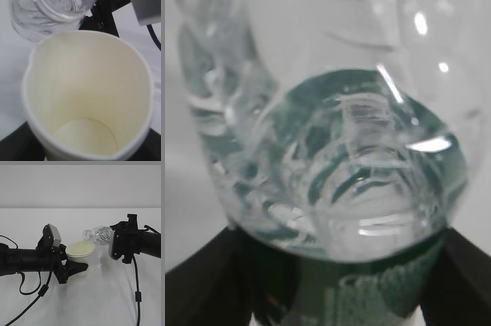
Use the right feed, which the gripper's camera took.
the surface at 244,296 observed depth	95 mm
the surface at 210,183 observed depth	182 mm
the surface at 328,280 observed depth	63 mm
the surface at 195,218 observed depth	173 mm
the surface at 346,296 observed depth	65 mm
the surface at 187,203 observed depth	170 mm
